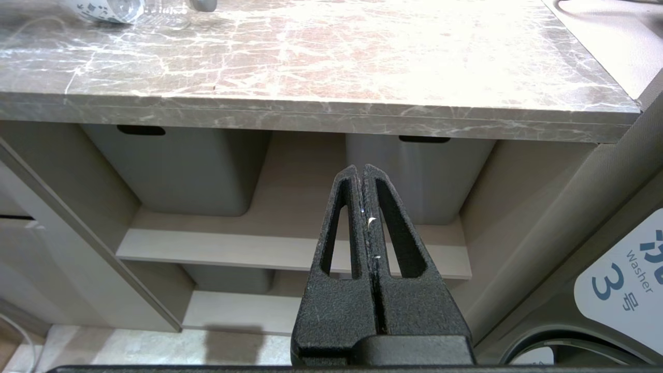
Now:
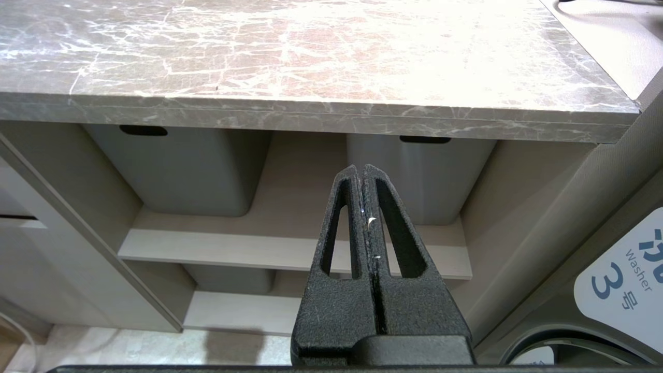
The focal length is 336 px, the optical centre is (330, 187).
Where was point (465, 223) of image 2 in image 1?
[465, 223]
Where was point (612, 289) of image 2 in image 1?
[613, 290]
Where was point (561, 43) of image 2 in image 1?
[561, 42]
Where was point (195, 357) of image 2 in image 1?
[194, 357]
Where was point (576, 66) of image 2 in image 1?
[576, 65]
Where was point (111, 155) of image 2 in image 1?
[108, 155]
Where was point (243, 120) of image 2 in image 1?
[240, 120]
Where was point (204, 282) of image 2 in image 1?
[203, 281]
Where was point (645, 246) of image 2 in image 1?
[646, 247]
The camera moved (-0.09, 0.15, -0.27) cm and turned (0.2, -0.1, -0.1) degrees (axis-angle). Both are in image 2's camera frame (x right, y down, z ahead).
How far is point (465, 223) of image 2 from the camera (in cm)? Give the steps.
Same point in image 1: (465, 223)
Lens distortion: small
With the camera's turn undone = (465, 223) rotated by (-0.2, 0.1, 0.1) degrees = (466, 224)
Shift in x = 466 − 465 = 1 px, too small to triangulate
Estimated depth ≈ 68.4 cm
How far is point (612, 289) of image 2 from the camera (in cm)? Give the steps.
Same point in image 1: (613, 290)
Lens distortion: small
With the camera's turn undone = (613, 290) rotated by (-0.2, 0.1, 0.1) degrees = (614, 292)
Shift in y = 292 − 289 = 3 px, too small to triangulate
Estimated depth ≈ 29.9 cm
